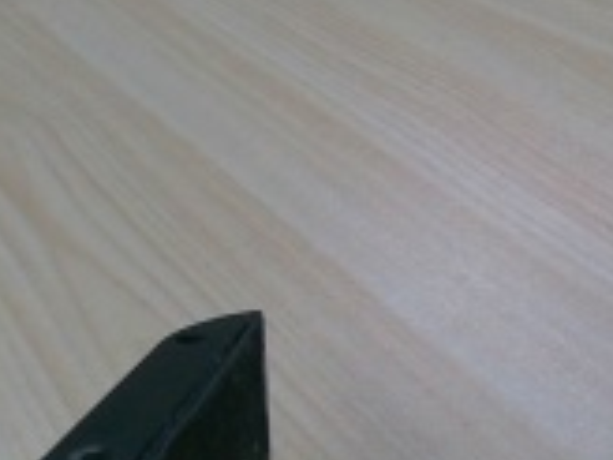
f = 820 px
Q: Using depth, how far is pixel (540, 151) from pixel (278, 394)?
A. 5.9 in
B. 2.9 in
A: B
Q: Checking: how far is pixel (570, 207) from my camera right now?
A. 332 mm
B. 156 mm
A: B
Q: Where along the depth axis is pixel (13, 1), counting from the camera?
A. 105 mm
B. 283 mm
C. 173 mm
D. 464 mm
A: B
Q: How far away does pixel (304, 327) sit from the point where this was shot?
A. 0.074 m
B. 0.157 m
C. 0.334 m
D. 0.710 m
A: B
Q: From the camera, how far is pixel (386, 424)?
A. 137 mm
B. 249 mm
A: A
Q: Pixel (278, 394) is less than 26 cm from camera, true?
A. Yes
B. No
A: A
